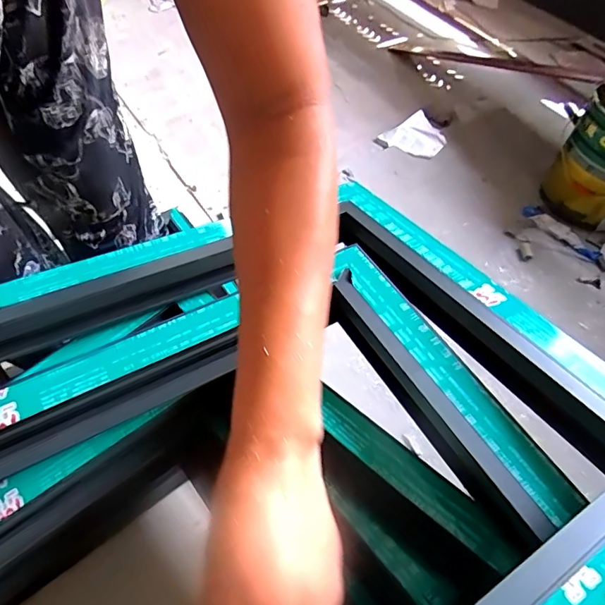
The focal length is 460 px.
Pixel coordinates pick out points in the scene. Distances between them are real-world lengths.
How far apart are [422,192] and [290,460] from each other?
140.3cm

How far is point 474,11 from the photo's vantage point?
2346 mm

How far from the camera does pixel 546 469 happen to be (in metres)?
0.448

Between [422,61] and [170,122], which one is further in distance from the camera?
[422,61]

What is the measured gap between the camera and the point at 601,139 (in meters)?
1.259

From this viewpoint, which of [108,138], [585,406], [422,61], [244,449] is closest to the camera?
[244,449]

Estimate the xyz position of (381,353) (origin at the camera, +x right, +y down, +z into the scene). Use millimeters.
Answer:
(91, 59, 532)

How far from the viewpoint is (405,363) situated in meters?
0.508

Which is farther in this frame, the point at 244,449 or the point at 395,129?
the point at 395,129

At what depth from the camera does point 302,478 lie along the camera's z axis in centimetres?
26.0

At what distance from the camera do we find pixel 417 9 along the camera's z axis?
234.5 centimetres

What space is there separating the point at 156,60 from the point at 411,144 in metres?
1.060

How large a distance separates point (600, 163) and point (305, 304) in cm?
135.1

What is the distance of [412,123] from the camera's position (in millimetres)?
1625

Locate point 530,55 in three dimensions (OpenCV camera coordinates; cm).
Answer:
(101.3, -109.7, 205.2)

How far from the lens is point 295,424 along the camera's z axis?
0.263 meters

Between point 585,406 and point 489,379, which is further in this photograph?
point 489,379

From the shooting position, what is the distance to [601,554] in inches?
13.41

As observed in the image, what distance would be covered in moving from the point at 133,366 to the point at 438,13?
253.5 cm

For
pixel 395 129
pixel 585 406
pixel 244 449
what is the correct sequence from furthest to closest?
pixel 395 129, pixel 585 406, pixel 244 449

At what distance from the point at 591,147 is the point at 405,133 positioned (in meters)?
0.556

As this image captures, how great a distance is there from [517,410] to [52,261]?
0.693 metres

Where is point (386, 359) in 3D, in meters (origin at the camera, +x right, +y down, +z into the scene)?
(0.095, 0.065, 0.528)
